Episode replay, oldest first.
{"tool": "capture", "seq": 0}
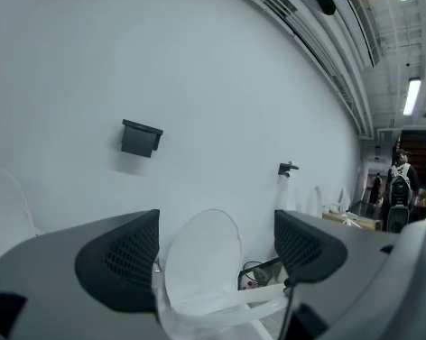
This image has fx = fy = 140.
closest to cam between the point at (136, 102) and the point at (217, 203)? The point at (136, 102), it seems.
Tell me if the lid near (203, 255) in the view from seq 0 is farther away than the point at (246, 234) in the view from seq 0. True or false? false
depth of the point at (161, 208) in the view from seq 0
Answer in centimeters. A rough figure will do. Its depth is about 71 centimetres.
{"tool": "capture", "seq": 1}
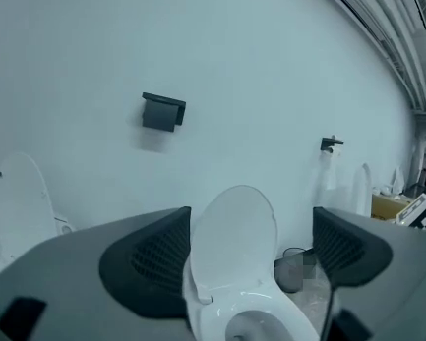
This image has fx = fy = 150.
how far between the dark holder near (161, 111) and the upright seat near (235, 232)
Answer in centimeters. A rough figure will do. ~54 centimetres
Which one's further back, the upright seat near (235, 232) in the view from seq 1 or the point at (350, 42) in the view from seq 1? The point at (350, 42) in the view from seq 1, it's more distant.
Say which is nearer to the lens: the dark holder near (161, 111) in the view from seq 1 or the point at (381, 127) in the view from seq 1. The dark holder near (161, 111) in the view from seq 1.
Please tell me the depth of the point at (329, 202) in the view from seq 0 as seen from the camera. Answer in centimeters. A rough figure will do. It's about 193 centimetres away.
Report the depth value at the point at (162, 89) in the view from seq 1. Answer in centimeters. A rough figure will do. It's 61 centimetres away.
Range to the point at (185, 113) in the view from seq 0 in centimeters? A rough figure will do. 67 centimetres.
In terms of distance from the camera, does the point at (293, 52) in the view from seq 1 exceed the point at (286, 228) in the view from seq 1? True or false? false
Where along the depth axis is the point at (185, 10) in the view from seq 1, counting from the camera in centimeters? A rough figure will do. Depth: 50 centimetres.
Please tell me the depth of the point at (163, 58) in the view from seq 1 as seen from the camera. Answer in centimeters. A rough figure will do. It's about 57 centimetres away.
